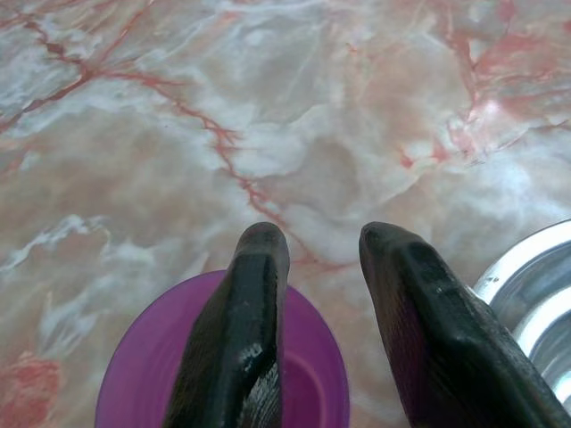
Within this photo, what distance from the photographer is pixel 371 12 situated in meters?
0.34

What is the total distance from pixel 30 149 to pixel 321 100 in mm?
258

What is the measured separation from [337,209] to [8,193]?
26.5 cm

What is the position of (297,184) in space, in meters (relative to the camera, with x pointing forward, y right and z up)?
(0.240, 0.009, 0.017)

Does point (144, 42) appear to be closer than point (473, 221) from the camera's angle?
No

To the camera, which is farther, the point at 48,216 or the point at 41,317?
the point at 48,216

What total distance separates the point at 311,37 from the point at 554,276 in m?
0.28

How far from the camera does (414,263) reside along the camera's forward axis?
0.234ft

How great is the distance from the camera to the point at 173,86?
1.073ft

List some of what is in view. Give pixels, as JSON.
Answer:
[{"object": "purple cup", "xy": [144, 375]}]

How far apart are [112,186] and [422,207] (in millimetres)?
220

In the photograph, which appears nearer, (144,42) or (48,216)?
(48,216)

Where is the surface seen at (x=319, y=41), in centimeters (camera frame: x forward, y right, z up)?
(32.5, 3.2, 15.2)

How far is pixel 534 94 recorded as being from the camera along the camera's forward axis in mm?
247

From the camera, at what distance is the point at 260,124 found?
0.914 feet

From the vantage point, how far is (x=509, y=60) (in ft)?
0.88

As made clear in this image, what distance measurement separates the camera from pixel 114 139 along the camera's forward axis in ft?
0.99

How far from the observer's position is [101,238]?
0.803ft
